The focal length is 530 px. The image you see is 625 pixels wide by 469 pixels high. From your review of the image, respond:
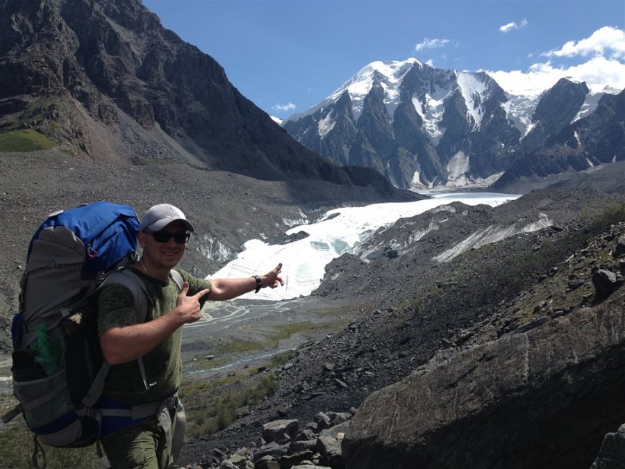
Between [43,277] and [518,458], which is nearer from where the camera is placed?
[43,277]

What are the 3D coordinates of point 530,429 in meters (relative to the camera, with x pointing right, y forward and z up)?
(1.81, 4.39, -1.62)

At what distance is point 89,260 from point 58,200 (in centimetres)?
7308

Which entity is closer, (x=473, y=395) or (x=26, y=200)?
(x=473, y=395)

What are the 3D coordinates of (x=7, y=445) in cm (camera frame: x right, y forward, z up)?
(-868, 1503, -600)

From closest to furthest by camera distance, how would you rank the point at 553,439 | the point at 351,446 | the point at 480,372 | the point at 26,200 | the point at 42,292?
the point at 42,292, the point at 553,439, the point at 480,372, the point at 351,446, the point at 26,200

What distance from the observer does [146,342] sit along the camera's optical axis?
329 centimetres

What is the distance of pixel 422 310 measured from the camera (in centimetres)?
2197

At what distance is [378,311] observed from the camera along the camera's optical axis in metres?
27.2

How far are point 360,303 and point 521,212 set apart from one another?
2596cm

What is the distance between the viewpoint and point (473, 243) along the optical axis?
5697 cm

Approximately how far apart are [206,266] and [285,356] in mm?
46650

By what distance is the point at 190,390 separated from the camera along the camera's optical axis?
25.4 meters

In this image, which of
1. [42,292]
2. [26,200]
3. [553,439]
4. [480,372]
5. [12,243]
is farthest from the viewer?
[26,200]

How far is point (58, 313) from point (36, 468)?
4.15 ft

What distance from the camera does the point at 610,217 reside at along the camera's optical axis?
62.8ft

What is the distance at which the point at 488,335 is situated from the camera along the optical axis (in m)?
12.2

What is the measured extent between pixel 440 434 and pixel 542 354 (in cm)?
119

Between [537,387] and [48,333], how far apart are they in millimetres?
3788

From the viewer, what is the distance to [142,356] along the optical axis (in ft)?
12.0

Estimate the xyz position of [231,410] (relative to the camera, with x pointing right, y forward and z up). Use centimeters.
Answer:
(-281, 1836, -612)

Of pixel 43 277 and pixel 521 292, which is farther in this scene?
pixel 521 292

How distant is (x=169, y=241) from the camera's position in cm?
385
